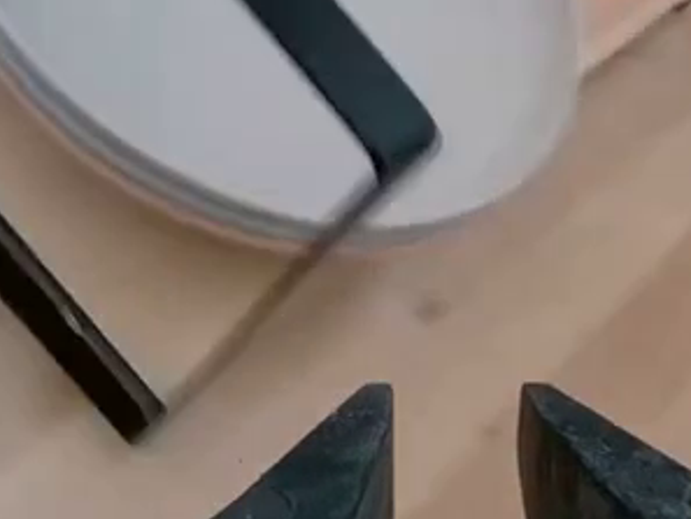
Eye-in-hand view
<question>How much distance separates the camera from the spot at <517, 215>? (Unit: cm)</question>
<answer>Around 32.6 cm</answer>
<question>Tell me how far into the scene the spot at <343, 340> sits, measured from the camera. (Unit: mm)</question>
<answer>Around 269 mm</answer>
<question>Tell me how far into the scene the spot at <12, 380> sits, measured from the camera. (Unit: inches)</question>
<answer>Around 8.8 in</answer>
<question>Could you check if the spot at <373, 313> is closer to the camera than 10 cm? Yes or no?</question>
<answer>No</answer>
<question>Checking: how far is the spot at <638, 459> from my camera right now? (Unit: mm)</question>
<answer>Around 76 mm</answer>
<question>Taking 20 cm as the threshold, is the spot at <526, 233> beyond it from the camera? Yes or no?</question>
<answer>Yes</answer>
